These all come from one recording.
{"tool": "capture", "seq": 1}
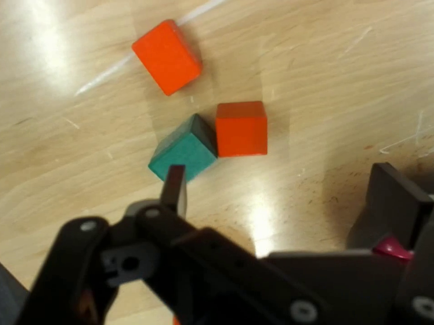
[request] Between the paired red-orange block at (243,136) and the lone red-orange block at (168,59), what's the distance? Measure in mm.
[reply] Around 65 mm.
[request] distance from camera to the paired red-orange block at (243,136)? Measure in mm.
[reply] Around 209 mm.
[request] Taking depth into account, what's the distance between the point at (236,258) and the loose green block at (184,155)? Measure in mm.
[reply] Around 129 mm.
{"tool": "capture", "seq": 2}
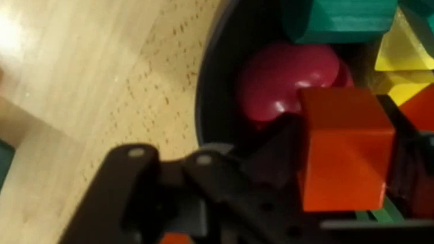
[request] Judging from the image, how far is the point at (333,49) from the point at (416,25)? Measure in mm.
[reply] Around 41 mm.
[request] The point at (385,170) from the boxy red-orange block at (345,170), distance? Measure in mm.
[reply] Around 13 mm.
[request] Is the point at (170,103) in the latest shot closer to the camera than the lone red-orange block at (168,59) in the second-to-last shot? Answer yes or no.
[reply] No.
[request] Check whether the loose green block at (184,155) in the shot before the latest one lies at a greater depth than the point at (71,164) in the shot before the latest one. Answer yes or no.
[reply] No.
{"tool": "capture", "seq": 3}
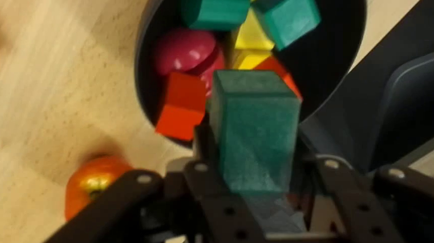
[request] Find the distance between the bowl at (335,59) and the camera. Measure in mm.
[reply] Around 300 mm.
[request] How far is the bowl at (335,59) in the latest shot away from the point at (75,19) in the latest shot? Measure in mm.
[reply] Around 200 mm.
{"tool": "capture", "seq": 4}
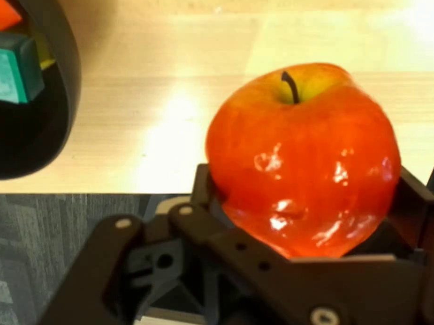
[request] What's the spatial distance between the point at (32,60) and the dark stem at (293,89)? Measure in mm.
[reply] Around 177 mm.
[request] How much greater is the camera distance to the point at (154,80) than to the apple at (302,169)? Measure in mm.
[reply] Around 163 mm.
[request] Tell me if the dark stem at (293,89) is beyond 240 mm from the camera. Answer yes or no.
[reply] No.
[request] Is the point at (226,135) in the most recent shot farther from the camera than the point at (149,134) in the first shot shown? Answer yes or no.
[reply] No.
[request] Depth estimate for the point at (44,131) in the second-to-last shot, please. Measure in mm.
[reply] Around 316 mm.
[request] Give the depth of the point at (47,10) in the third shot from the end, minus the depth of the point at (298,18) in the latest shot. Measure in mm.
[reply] -42 mm.
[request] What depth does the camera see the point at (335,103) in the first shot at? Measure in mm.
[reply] Around 235 mm.
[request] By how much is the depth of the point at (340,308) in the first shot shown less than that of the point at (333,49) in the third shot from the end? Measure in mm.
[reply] 124 mm.
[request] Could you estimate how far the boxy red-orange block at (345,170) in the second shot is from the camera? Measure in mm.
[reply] Around 136 mm.
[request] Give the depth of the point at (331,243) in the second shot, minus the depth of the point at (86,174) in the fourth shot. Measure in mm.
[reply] -282 mm.
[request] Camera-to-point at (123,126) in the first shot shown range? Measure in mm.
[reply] Around 254 mm.
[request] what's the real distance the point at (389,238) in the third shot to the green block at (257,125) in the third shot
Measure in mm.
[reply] Around 65 mm.
